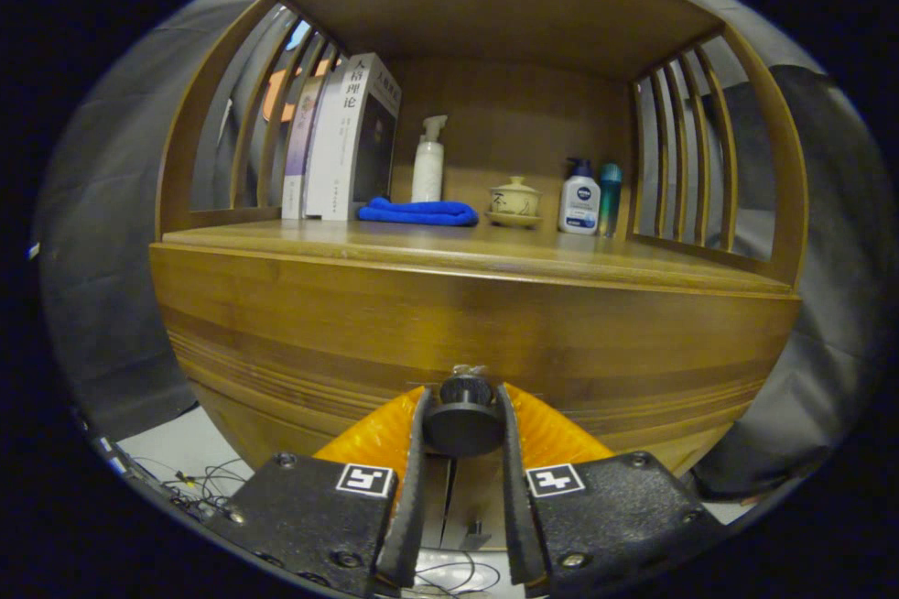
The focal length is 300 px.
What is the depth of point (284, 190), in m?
0.31
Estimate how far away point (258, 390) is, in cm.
14.8
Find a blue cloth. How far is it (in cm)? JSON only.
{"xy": [444, 212], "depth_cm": 33.4}
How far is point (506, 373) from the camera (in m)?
0.14
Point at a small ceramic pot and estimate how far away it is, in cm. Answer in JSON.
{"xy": [513, 197], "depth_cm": 38.6}
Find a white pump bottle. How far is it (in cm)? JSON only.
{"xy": [431, 153], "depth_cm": 40.7}
